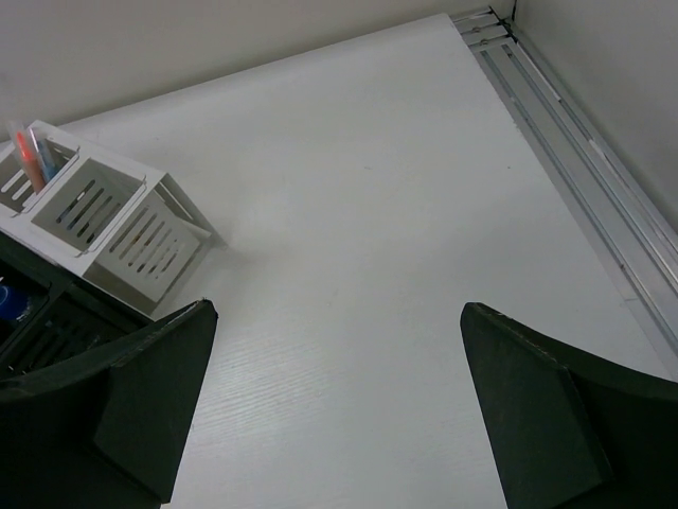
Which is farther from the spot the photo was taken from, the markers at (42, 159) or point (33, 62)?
point (33, 62)
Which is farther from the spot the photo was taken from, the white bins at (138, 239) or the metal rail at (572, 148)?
the metal rail
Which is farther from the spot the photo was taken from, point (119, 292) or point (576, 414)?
point (119, 292)
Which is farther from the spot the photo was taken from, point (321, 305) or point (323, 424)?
point (321, 305)
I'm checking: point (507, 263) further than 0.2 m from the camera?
yes
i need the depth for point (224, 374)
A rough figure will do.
0.39 m
